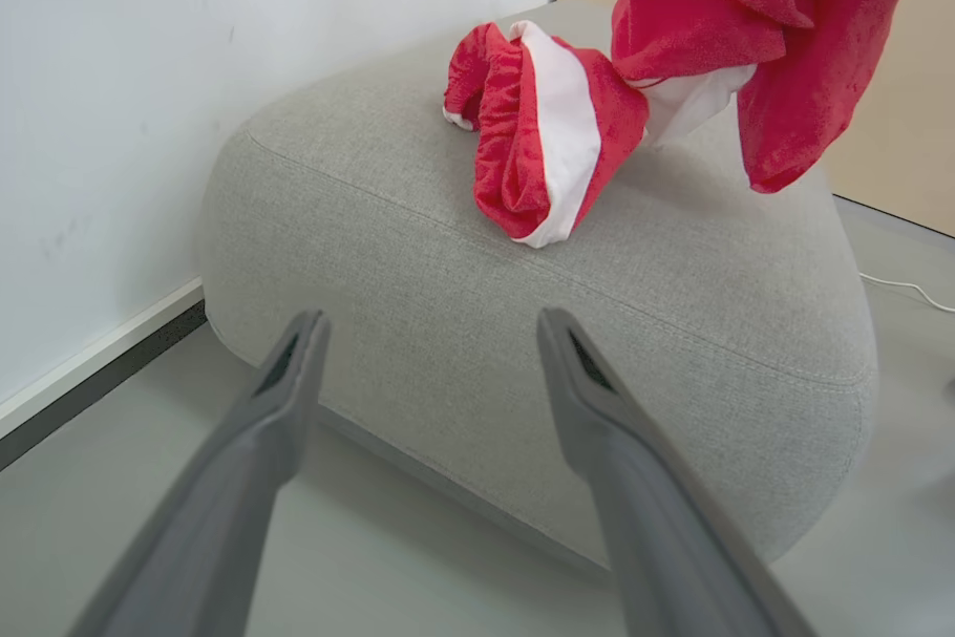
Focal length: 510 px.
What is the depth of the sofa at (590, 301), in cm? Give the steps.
Actual size ≈ 51.4 cm
Endpoints: (263, 109), (859, 459)
Apparent size = sqrt((859 - 263)^2 + (459 - 109)^2) = 691 px
Distance = focal length * actual size / apparent size = 510 * 51.4 / 691 = 37.9 cm
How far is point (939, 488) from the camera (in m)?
0.659
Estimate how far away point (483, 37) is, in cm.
38.5
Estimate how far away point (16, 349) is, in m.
0.462
